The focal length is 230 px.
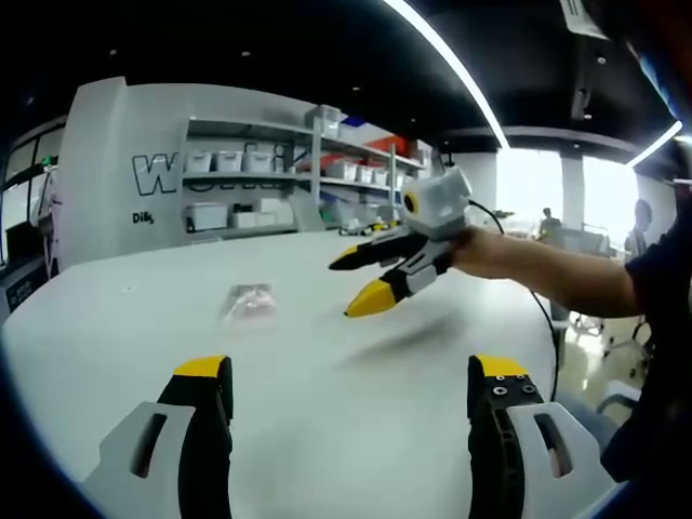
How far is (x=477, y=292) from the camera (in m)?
0.415

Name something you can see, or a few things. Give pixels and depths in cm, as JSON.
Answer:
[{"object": "resealable bag", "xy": [251, 302], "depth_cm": 31.5}, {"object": "white table", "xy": [324, 433], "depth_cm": 12.9}]

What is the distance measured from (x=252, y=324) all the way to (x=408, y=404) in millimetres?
217

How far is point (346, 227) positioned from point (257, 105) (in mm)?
2564

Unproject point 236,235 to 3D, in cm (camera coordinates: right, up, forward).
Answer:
(-119.3, 25.6, 217.3)

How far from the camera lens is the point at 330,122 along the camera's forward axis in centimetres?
254.1

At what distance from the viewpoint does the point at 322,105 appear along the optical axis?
240.9cm

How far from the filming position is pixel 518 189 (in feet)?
12.982

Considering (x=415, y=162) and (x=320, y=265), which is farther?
(x=415, y=162)

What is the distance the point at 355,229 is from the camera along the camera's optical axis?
1.188m

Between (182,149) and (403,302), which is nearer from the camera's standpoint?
(403,302)

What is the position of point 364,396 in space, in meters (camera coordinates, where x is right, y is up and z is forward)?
(0.012, -0.115, 0.170)

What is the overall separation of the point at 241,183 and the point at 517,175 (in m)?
5.356

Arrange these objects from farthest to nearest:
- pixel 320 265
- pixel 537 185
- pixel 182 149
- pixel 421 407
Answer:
pixel 537 185 > pixel 182 149 > pixel 320 265 > pixel 421 407

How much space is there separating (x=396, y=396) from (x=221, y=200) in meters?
2.880

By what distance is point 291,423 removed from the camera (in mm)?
135

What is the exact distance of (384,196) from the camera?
4.015m

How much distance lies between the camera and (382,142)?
386.2 cm
